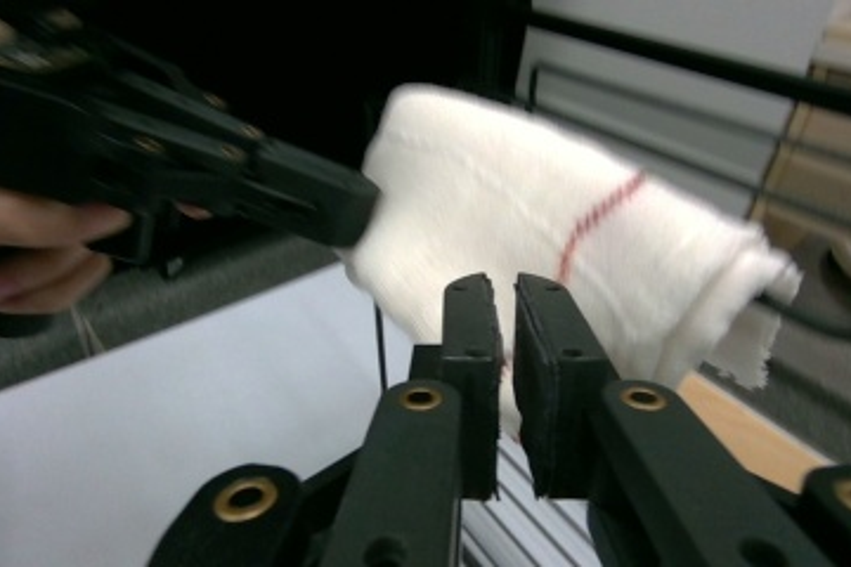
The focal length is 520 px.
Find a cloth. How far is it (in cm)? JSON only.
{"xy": [549, 225], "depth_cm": 14.1}
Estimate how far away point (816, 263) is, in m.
1.666
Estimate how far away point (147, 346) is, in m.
0.451
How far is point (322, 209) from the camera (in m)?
0.167
